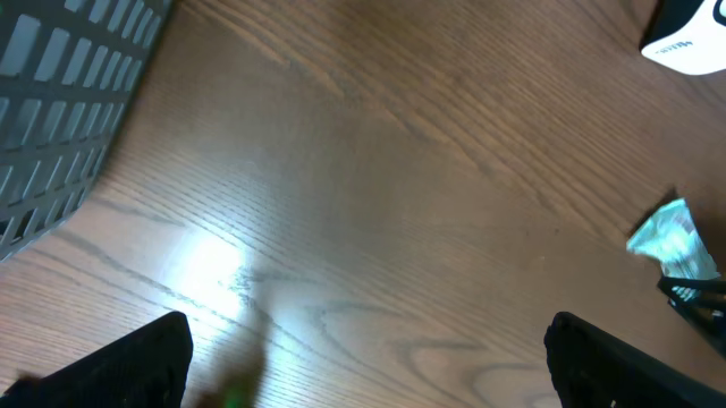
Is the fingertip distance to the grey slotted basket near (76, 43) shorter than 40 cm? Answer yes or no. Yes.
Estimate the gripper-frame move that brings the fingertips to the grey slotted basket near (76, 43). 15.1 cm left; 6.4 cm up; 13.7 cm forward.
